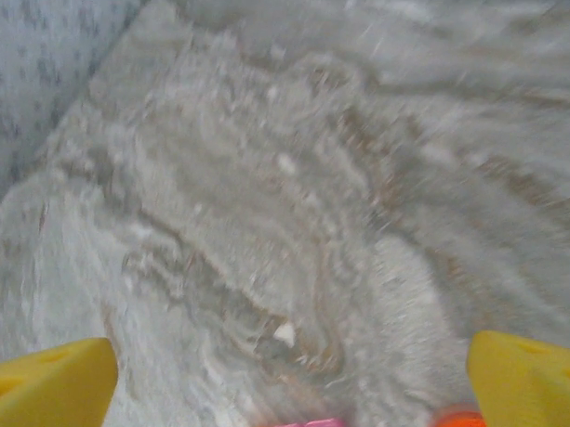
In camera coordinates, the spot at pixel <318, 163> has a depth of 38.8 cm.
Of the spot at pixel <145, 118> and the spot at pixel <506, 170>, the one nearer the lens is the spot at pixel <506, 170>.
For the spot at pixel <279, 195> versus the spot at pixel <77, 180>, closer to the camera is the spot at pixel <279, 195>.
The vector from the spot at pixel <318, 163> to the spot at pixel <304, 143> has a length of 3.4 cm.
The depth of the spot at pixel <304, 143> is 40.6 cm.
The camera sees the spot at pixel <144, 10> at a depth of 65.5 cm.
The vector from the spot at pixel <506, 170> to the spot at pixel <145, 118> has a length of 46.0 cm.
